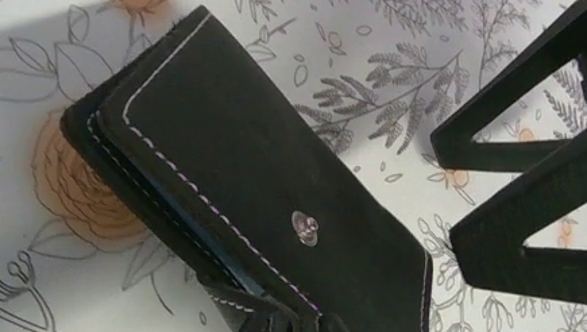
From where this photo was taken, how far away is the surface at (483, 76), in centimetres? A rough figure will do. 26 centimetres.
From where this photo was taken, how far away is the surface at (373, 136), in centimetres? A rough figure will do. 21 centimetres.
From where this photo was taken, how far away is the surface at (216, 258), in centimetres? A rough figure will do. 12 centimetres.
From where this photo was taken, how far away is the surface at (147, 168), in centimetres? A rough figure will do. 11 centimetres.
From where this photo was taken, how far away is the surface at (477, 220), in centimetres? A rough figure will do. 13 centimetres.
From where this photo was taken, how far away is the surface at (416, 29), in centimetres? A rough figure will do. 24 centimetres.
